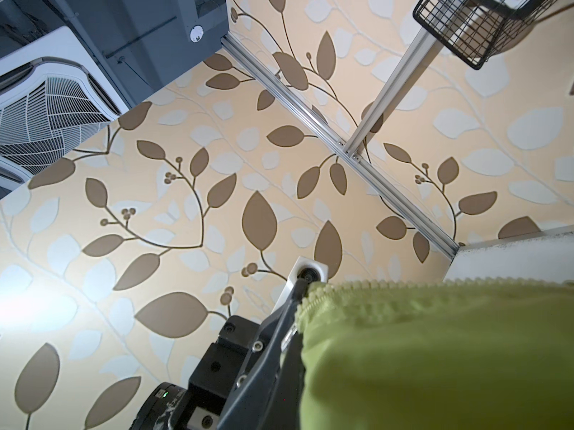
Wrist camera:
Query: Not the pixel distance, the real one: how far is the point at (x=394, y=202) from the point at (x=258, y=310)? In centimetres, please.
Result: 48.8 centimetres.
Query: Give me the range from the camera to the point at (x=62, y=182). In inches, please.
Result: 25.1 inches.
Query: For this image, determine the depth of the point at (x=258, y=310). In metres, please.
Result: 0.617 metres.
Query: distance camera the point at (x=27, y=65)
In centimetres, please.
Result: 146.0 centimetres.
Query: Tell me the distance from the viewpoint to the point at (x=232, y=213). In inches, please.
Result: 26.3 inches.
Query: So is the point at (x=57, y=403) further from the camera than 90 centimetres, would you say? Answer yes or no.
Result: No.
